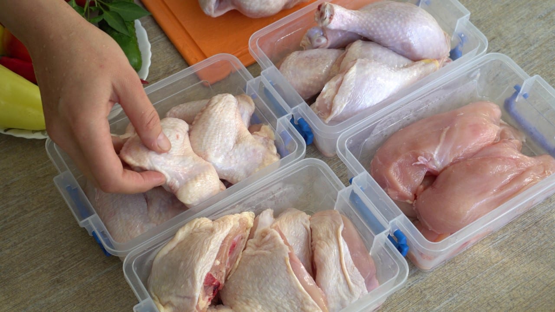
How far is the point at column 463, row 26 to the clear plastic container seen at column 164, row 102 (mm)? Answer: 269 mm
Find the depth of the point at column 176, row 158. Answer in mm. Answer: 654 mm
depth of the point at column 120, row 144
Answer in mm. Answer: 668 mm
What is the distance between the camera and the clear plastic container seen at column 164, row 102 (mm)? Answer: 752 mm
What's the 3D distance the point at column 176, row 158 to the point at column 477, row 157 (mm)? Answer: 236 mm
the camera and the point at column 463, row 26 less than 500 mm apart? True or false? Answer: false
what depth is the point at column 477, row 157 at
Answer in mm. Answer: 690 mm
